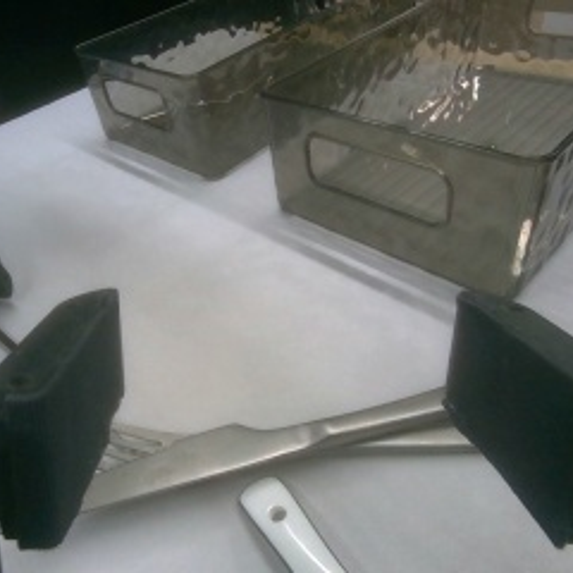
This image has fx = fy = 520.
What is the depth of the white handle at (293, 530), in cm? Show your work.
True span ≈ 1.4 cm
Opposite edges: (272, 546), (307, 520)
Span in pixels = sqrt((307 - 272)^2 + (546 - 520)^2) = 44 px
Depth = focal length * true span / span in pixels = 520 * 1.4 / 44 = 16.5 cm
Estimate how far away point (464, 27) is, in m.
0.40
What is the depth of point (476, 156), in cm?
20.7
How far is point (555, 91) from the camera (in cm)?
38.6
